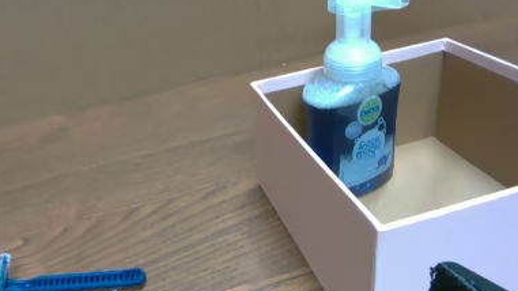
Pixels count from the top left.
In standard image coordinates, is the x value of the box @ (x=514, y=196) less than half the image width?
A: yes B: no
Answer: B
Suppose the arm on whichever side of the frame is closer handles the bottle @ (x=351, y=91). Is that the left-side arm?
A: yes B: no
Answer: B
